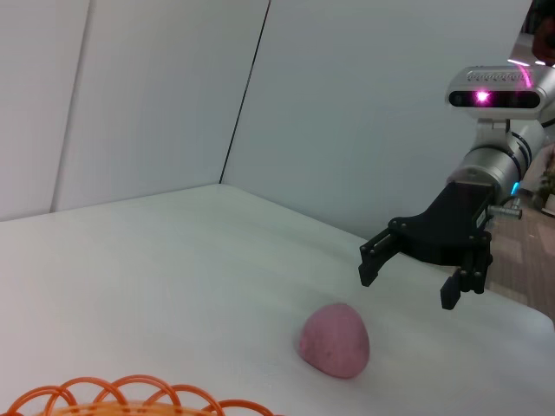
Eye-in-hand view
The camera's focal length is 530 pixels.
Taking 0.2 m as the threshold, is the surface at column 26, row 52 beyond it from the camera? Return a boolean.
True

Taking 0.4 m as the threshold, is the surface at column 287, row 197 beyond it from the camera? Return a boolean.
True

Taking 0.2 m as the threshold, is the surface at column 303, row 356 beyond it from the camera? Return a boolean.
True

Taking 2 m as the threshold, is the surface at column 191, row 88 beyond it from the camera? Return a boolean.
False

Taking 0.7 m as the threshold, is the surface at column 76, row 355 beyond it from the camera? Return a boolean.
False

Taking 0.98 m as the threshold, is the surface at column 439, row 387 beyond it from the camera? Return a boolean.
False

